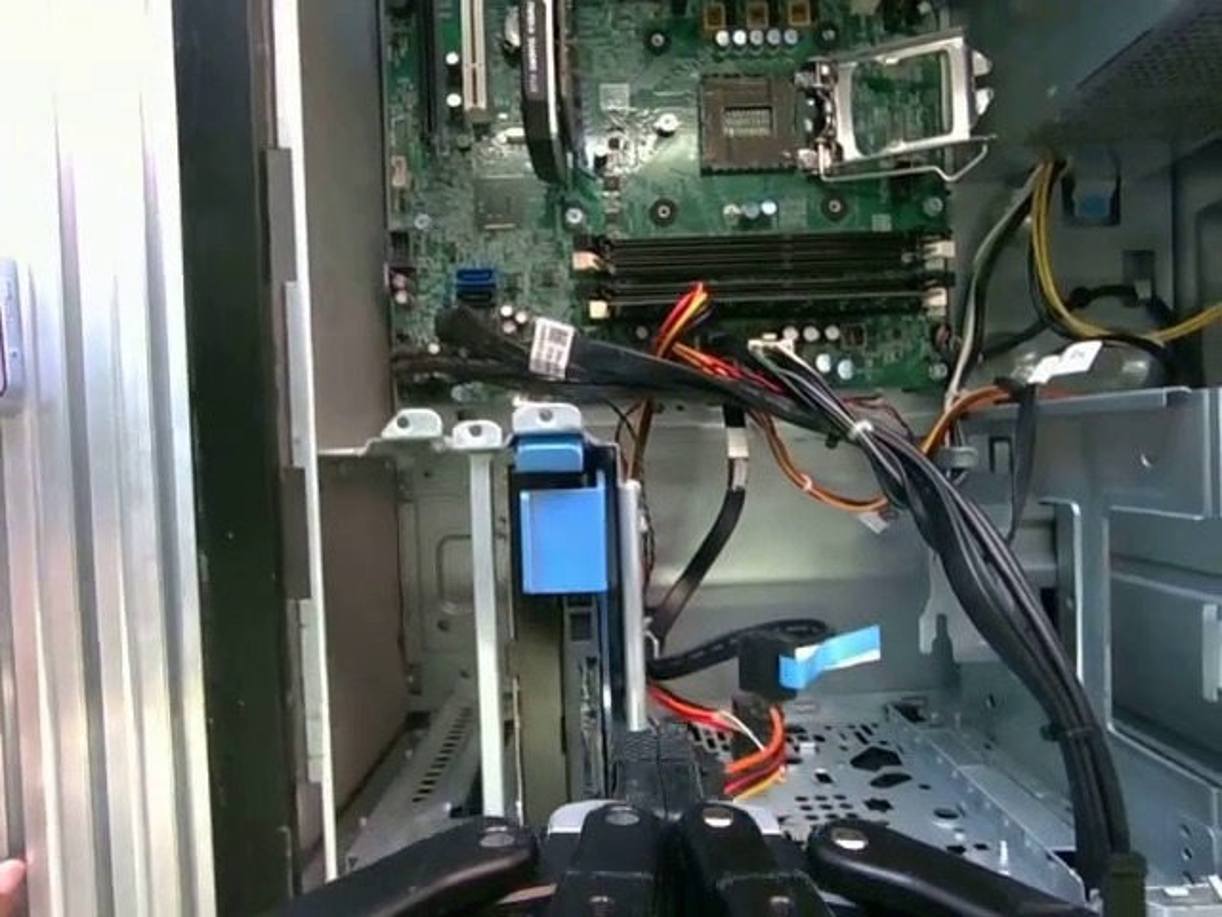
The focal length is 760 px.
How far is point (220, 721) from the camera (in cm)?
17.5
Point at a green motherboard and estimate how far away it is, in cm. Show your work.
Pixel: (676, 190)
Opposite edges: (388, 194), (946, 194)
Apparent size = 946 - 388 = 558 px
Real size ≈ 24.3 cm
Distance = focal length × real size / apparent size = 760 × 24.3 / 558 = 33.1 cm
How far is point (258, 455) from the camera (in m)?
0.175
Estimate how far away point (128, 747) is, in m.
0.352
